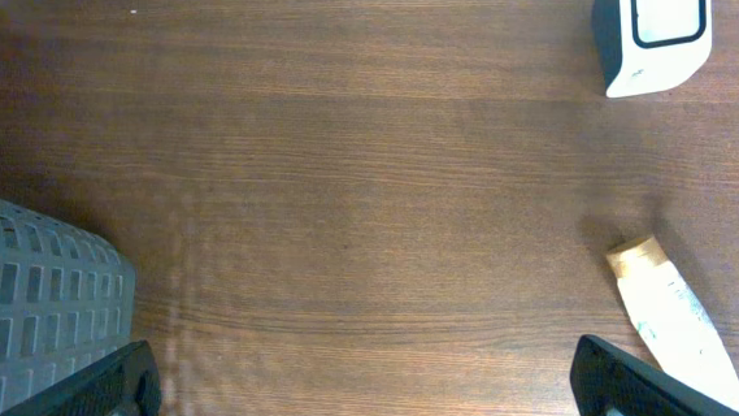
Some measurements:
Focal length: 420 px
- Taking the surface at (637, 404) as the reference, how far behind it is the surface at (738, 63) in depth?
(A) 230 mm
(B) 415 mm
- (B) 415 mm
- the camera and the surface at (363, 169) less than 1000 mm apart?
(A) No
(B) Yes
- (B) Yes
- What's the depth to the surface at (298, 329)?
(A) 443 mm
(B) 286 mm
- (A) 443 mm
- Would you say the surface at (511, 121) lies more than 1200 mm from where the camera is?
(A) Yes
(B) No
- (B) No
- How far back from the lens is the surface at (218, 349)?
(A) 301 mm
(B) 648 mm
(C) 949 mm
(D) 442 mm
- (D) 442 mm
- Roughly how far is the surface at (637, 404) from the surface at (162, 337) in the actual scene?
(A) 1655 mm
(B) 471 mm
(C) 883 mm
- (B) 471 mm
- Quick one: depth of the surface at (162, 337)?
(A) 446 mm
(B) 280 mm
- (A) 446 mm
